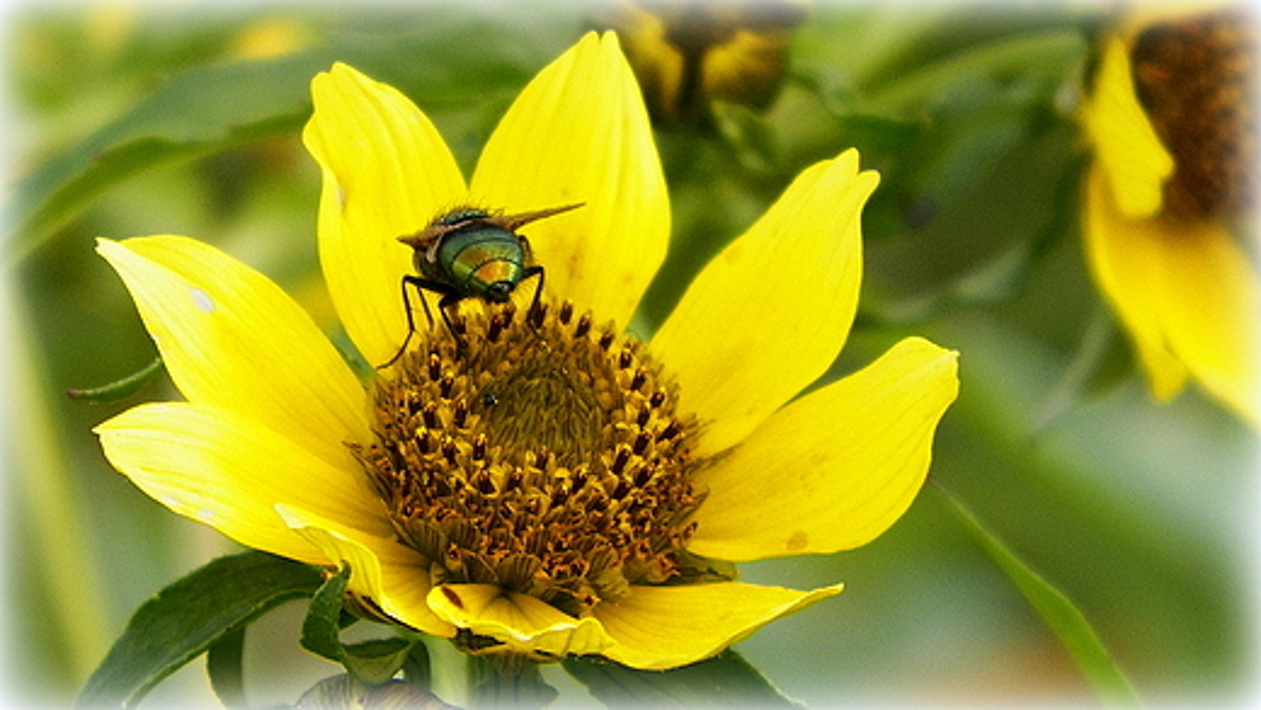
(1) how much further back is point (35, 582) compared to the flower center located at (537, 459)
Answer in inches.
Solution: 1.0 inches
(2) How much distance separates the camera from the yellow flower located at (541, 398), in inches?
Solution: 4.2 inches
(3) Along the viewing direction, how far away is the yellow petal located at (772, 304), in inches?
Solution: 4.4 inches
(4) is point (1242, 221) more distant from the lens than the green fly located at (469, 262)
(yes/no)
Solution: yes
